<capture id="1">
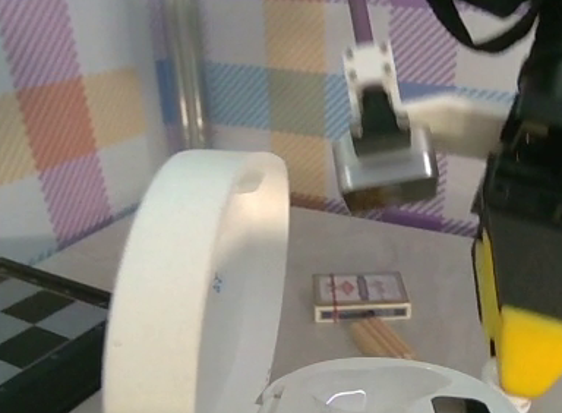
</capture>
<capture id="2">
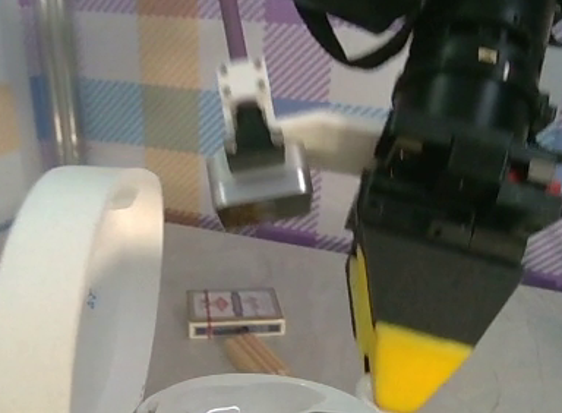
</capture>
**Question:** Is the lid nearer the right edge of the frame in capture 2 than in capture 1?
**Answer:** no

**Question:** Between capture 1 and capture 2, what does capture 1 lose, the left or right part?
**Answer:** right

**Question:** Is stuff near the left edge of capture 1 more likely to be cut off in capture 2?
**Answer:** yes

